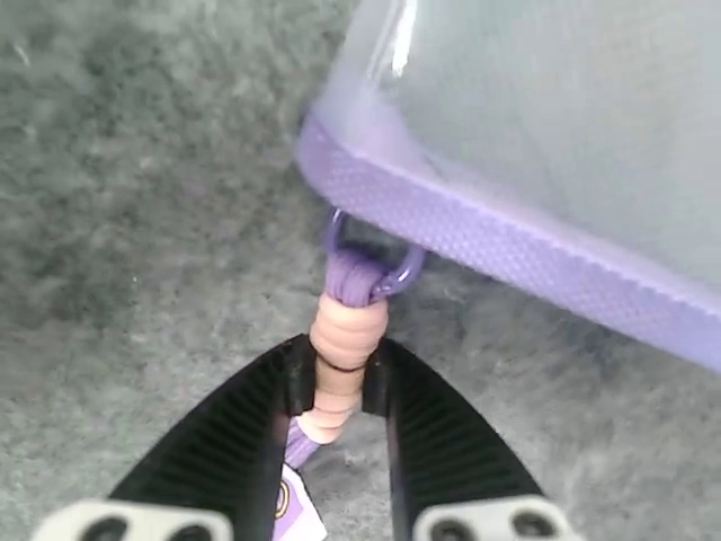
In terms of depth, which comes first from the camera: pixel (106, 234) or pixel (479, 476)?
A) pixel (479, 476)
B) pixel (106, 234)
A) pixel (479, 476)
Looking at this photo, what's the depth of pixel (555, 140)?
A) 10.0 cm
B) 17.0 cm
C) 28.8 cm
A) 10.0 cm
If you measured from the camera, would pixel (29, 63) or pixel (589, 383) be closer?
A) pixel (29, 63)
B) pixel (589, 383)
A) pixel (29, 63)
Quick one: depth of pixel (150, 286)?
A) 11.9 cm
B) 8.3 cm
A) 11.9 cm
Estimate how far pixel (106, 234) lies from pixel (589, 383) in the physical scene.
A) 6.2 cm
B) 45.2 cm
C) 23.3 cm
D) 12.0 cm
D) 12.0 cm
